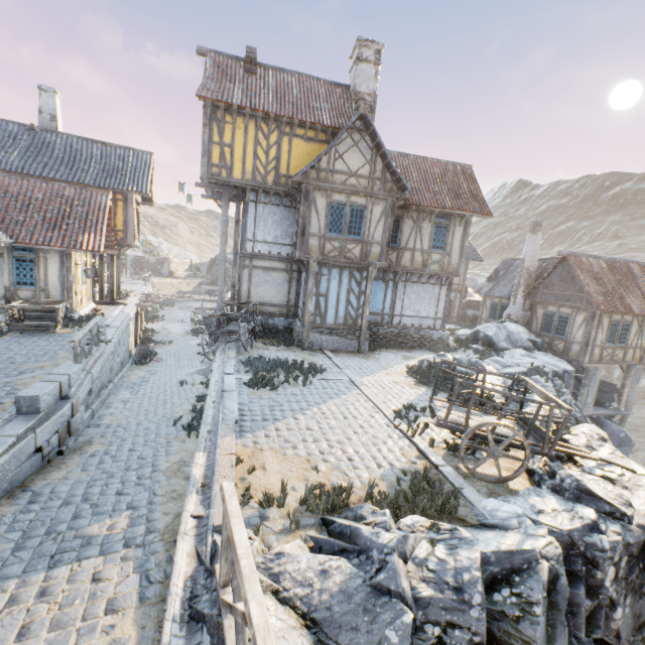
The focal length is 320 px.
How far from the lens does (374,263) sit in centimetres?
1348

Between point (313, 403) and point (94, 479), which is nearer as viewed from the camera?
point (94, 479)

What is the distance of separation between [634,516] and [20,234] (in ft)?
68.2

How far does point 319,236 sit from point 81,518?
1169 centimetres

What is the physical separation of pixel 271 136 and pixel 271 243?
461cm

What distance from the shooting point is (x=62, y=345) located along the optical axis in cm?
1146

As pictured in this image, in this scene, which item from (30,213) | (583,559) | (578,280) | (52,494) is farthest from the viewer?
(578,280)

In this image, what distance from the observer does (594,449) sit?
266 inches

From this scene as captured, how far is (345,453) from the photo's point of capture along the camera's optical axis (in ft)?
21.2

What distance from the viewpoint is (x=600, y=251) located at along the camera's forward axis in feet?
260

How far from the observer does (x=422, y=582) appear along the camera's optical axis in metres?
3.77

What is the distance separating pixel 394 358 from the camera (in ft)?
47.8

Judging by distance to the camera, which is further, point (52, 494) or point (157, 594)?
point (52, 494)

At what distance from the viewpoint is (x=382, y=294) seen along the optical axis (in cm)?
1659

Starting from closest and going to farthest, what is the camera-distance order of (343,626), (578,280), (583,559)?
(343,626) < (583,559) < (578,280)

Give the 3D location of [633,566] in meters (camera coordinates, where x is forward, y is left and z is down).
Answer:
(4.71, -4.55, 3.57)

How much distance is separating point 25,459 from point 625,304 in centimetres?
2508

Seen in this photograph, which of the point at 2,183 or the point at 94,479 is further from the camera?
the point at 2,183

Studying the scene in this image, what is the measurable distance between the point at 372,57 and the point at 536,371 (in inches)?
657

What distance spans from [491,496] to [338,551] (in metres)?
3.14

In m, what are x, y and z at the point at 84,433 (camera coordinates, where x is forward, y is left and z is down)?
(8.24, 6.09, 2.85)

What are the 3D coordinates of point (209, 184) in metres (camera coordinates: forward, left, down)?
(14.69, 5.16, -6.27)

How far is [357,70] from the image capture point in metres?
15.9
